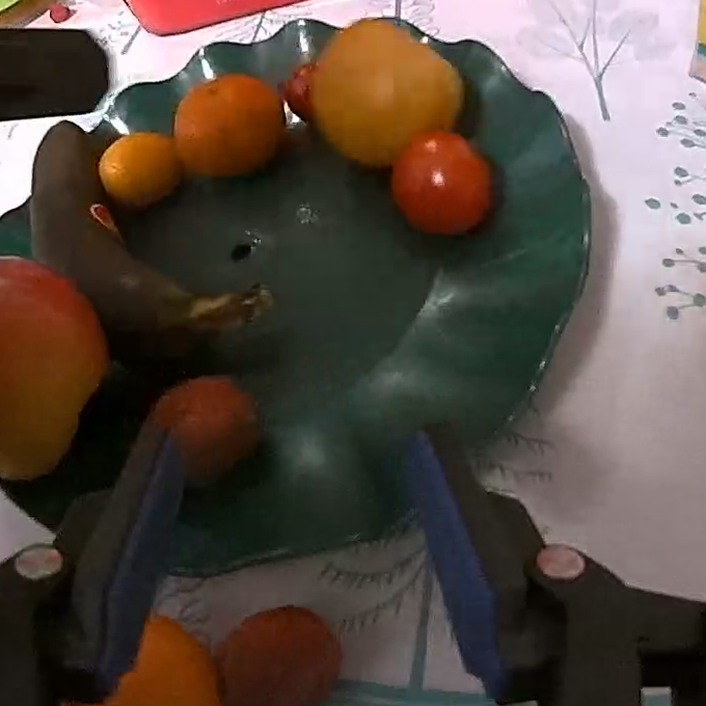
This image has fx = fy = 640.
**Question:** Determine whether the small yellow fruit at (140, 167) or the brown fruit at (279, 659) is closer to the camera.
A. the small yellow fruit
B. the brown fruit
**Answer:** B

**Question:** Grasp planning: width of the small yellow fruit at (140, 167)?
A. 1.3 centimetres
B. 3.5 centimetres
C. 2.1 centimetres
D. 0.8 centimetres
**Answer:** B

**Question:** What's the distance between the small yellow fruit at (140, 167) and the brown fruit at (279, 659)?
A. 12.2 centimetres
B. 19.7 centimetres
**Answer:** B

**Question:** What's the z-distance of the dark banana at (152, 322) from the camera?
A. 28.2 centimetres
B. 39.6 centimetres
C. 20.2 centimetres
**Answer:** C

